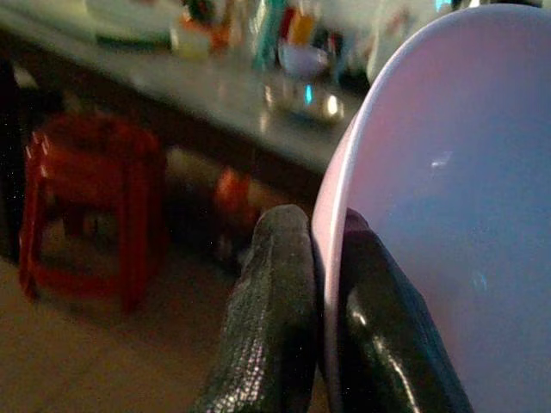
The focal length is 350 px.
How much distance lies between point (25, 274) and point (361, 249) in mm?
1129

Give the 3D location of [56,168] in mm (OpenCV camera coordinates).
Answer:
(-515, -83, 804)

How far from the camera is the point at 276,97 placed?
0.60 metres

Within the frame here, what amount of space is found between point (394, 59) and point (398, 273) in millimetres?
44

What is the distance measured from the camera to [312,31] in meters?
1.00

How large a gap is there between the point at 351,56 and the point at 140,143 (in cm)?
64.0

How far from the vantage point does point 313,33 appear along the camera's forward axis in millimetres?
1003

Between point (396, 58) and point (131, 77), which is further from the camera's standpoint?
point (131, 77)

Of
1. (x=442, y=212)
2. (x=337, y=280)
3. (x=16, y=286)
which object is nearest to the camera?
(x=337, y=280)

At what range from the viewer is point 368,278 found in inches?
2.44

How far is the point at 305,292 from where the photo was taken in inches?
2.40

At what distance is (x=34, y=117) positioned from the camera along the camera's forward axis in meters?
0.99

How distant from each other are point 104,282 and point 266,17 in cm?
78.7

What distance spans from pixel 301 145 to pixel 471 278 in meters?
0.39

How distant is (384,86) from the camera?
7.3cm

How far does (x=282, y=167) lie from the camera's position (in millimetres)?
468

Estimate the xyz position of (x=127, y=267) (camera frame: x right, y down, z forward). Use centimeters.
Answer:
(-40.3, 17.2, 93.4)

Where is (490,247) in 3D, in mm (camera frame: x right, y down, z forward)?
(84, 17, 136)

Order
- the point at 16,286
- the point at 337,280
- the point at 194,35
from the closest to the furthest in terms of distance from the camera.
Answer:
the point at 337,280 → the point at 194,35 → the point at 16,286

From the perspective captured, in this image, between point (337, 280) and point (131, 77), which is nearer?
point (337, 280)

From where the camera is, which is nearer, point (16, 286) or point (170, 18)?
point (170, 18)

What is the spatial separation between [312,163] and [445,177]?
33.1 cm

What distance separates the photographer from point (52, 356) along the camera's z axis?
86.1 cm
